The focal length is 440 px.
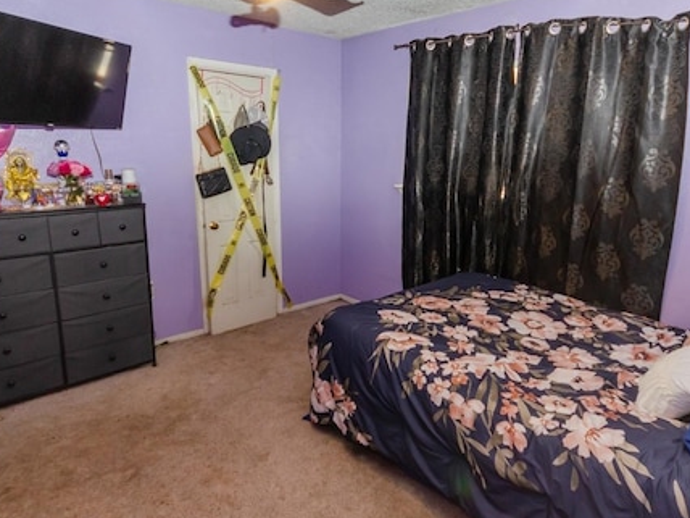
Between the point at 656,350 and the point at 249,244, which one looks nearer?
the point at 656,350

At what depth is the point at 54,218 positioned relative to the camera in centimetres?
262

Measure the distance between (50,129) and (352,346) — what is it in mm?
2319

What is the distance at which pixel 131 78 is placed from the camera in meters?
3.01

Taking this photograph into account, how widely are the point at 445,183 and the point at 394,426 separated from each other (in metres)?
1.94

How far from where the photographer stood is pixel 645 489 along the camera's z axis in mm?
1300

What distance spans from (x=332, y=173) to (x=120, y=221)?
2.01 metres

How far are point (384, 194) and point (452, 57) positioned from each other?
1.27 meters

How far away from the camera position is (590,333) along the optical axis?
2.16m

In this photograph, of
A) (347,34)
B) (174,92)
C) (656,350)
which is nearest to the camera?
(656,350)

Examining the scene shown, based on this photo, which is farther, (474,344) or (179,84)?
(179,84)

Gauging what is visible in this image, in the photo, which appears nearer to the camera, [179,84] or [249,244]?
[179,84]

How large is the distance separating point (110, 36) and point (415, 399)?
115 inches

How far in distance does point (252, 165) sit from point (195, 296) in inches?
45.9

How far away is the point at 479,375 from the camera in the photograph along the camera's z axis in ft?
5.83

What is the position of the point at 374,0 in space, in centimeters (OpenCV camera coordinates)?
(21, -177, 291)

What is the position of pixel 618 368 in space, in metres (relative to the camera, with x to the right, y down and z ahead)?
(1.14, 0.45, 1.84)

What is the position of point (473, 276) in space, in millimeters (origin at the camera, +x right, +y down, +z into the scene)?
(880, 113, 3003)

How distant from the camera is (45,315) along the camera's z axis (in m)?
2.70

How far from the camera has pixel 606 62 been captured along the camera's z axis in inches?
95.1

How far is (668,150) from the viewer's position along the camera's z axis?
2291 millimetres

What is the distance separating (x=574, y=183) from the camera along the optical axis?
2.65 m

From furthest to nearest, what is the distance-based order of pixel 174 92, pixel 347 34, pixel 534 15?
pixel 347 34
pixel 174 92
pixel 534 15
